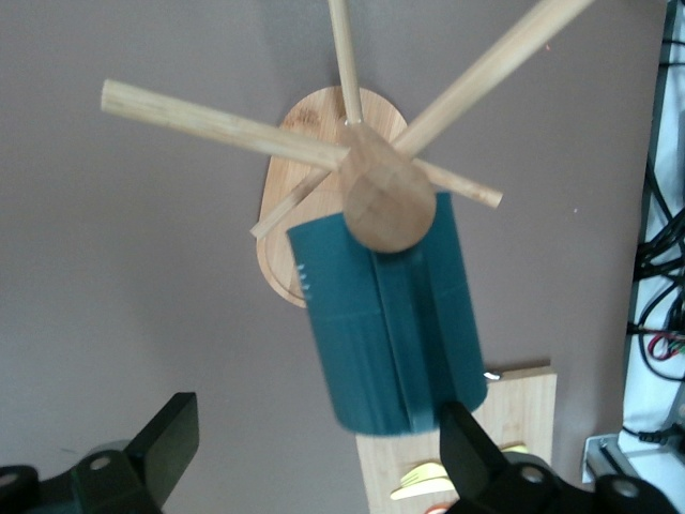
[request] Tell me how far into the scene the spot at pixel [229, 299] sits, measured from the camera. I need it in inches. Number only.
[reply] 17.3
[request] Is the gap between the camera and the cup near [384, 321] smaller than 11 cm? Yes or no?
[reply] no
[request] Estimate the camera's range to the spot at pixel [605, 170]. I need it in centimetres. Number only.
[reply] 39.9
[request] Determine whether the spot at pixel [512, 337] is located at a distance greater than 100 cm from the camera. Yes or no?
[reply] no
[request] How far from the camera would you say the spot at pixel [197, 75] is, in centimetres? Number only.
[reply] 35.6
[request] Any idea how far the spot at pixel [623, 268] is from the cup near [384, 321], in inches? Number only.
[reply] 16.0
